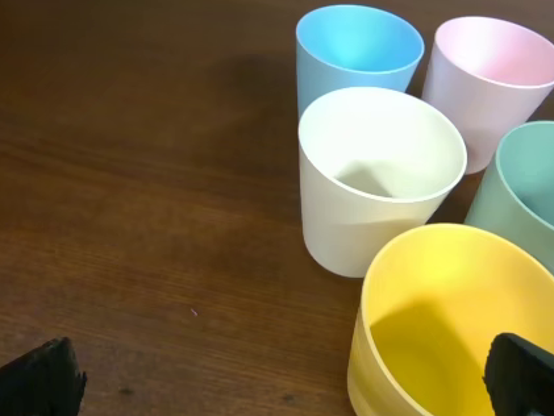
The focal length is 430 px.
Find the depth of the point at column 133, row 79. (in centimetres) Somewhere near 35.7 centimetres.
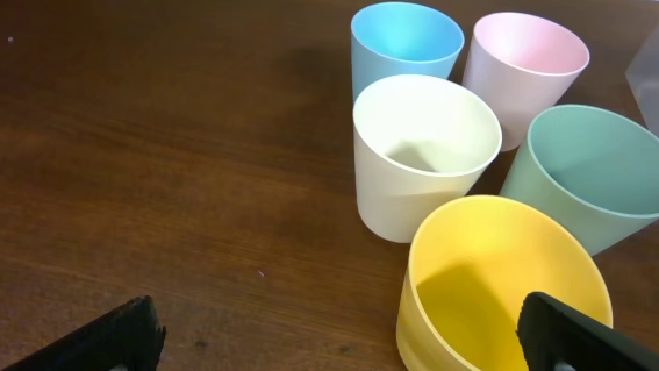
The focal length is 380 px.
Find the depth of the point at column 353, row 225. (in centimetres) Somewhere near 25.3 centimetres.
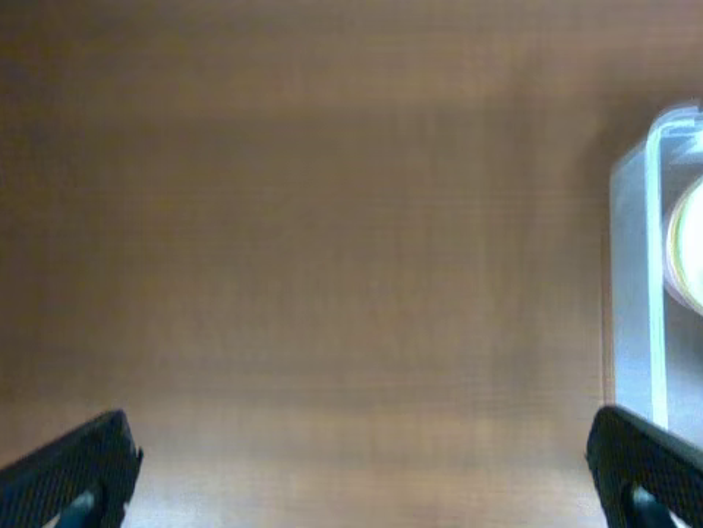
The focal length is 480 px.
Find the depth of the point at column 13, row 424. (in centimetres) Somewhere near 46.8 centimetres.
